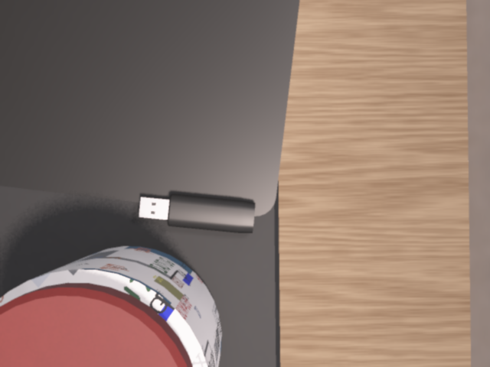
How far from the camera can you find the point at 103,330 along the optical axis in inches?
8.28

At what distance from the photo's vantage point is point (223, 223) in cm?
32.2

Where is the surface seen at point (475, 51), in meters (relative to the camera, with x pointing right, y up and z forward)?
(0.333, 0.190, 1.148)

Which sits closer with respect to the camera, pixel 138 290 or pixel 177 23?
pixel 138 290

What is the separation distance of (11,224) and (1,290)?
0.028m

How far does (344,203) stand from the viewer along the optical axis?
119.1cm

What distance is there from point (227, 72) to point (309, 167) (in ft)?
2.837

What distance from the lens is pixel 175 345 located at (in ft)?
0.696

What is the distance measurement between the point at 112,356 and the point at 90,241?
5.06 inches

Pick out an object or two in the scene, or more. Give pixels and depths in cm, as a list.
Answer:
- plug (201,212): 32.2 cm

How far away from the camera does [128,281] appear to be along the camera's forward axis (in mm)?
230

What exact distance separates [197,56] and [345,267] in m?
0.891

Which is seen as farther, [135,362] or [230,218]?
[230,218]

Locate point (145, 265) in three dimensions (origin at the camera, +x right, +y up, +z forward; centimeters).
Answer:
(-3.4, -2.8, 27.0)

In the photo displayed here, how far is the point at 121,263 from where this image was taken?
0.846ft

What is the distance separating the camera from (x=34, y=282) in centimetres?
22.9

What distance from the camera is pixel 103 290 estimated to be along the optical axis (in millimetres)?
214
